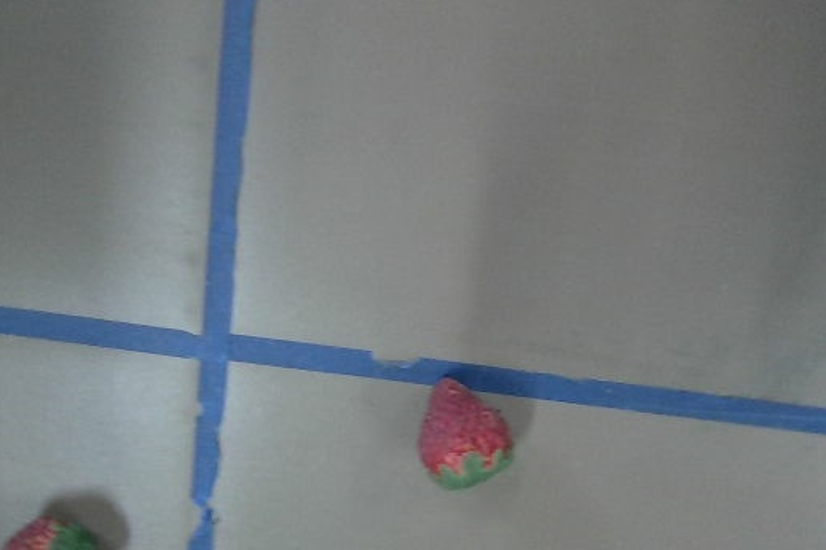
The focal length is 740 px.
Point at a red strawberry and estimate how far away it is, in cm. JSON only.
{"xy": [464, 434], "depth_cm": 23.5}
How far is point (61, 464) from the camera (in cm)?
27.0
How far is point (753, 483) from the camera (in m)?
0.267
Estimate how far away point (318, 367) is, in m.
0.257
